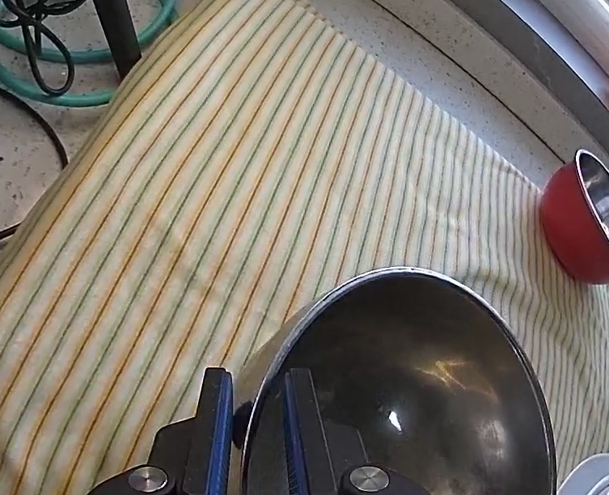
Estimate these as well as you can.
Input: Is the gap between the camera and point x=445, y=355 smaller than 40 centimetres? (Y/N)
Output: Y
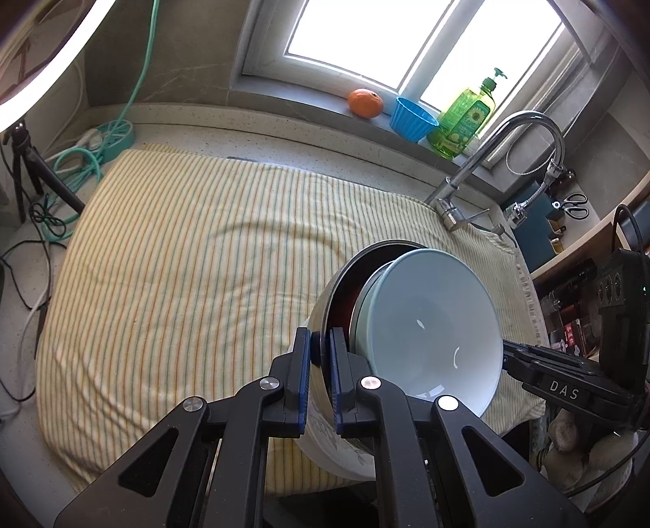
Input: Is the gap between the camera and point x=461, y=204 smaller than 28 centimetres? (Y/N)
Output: N
